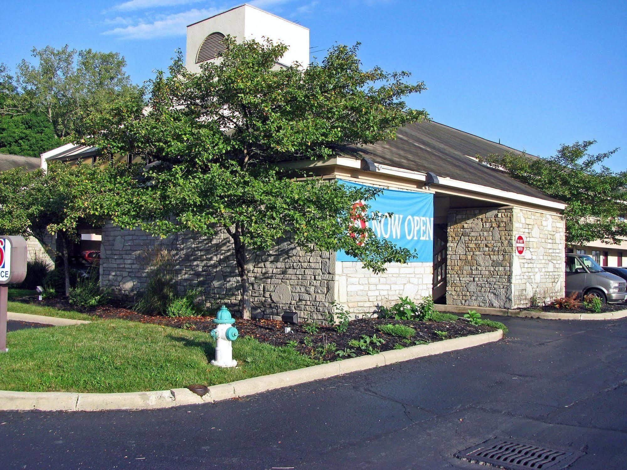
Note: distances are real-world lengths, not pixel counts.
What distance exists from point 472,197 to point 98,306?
10328mm

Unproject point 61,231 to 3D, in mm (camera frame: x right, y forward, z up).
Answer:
(-7523, 16766, 103)

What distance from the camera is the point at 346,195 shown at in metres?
9.52

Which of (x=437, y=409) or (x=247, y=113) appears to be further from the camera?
(x=247, y=113)

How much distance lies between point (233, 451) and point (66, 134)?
45062 mm

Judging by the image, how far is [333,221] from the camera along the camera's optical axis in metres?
9.31

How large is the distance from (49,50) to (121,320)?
40554mm

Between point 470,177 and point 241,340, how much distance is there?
9094mm

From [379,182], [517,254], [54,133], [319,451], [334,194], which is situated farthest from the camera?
[54,133]

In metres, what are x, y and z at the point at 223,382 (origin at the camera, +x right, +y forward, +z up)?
(-1.09, 6.75, -1.78)

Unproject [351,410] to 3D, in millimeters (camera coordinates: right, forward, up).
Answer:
(417, 6160, -1930)

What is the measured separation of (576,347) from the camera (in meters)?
10.7

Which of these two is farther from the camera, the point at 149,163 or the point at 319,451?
the point at 149,163

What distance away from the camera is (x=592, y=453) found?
5027 millimetres

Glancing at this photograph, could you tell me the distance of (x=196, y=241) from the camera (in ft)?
44.6

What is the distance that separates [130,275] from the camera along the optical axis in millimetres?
15742

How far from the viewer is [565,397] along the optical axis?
7008 millimetres

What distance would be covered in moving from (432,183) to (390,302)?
3039 mm

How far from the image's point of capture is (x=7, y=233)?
52.9 ft

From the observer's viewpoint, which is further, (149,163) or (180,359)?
(149,163)

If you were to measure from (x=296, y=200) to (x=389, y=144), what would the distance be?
6413mm

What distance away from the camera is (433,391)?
710 centimetres

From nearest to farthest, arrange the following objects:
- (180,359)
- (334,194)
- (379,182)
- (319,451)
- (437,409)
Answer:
(319,451) → (437,409) → (180,359) → (334,194) → (379,182)
